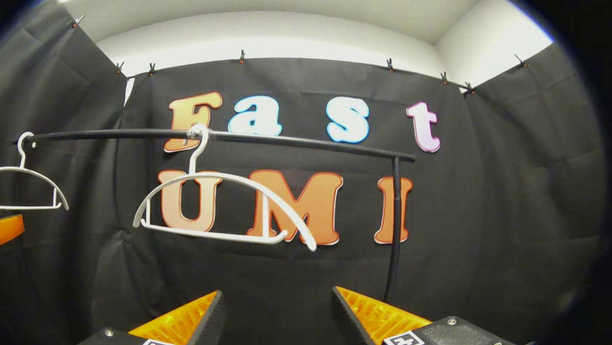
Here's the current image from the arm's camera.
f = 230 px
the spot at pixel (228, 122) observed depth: 0.997 metres.
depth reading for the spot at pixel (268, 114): 1.023 metres.
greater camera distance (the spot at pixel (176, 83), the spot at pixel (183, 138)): The spot at pixel (176, 83).
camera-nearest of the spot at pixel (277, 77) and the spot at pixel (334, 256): The spot at pixel (334, 256).
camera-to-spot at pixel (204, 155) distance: 0.934 metres.
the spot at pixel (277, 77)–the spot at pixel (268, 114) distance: 0.285 metres.
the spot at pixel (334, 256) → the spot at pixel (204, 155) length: 0.758 metres.
